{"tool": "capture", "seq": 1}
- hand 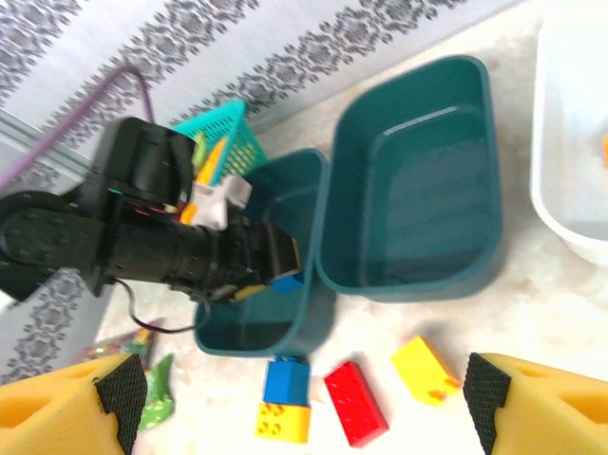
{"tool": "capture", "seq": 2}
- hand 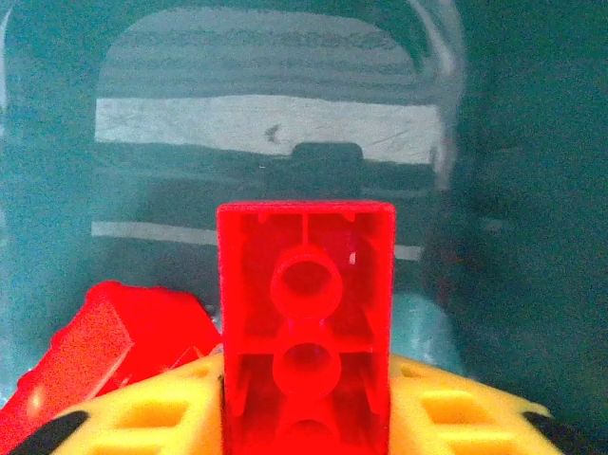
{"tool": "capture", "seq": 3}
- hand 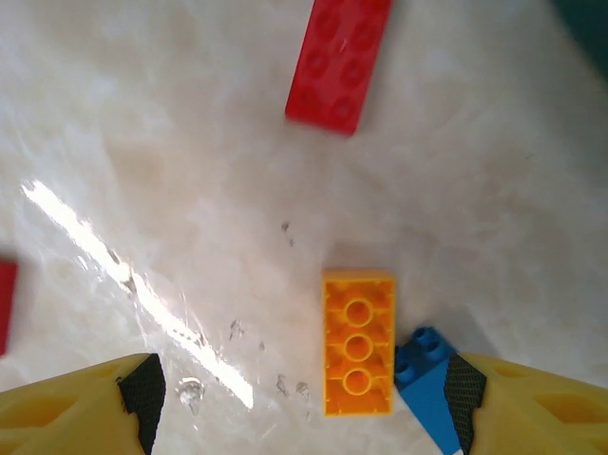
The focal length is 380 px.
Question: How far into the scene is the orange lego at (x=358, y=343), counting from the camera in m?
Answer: About 0.167 m

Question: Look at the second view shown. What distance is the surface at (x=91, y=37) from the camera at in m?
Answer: About 0.108 m

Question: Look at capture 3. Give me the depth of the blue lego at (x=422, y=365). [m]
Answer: About 0.163 m

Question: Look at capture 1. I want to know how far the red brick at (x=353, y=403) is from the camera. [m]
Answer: About 0.318 m

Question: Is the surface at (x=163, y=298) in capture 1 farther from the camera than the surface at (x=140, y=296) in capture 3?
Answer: Yes

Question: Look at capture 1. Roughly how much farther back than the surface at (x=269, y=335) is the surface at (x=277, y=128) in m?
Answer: About 0.200 m

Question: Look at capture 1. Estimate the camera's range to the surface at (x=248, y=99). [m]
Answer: About 0.603 m

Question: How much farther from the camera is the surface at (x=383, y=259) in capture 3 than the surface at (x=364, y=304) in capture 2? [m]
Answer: 0.105 m

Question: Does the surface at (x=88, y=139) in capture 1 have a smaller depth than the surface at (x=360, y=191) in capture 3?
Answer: No

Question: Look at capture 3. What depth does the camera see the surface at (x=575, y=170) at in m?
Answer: About 0.182 m

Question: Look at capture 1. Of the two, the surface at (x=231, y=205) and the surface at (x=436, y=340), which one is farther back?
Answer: The surface at (x=231, y=205)

